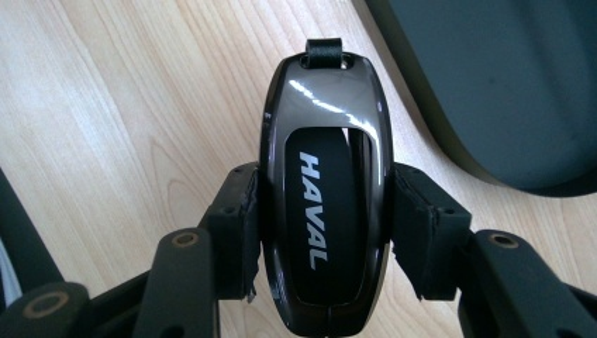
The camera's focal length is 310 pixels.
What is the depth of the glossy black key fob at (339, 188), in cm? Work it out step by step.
Real span ≈ 3.4 cm
Edge pixels: (259, 188), (387, 188)
Apparent span = 387 − 259 = 128 px
Distance = focal length × real span / apparent span = 310 × 3.4 / 128 = 8.2 cm
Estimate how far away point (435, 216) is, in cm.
6.8
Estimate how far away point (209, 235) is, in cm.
6.8
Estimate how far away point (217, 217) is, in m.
0.068
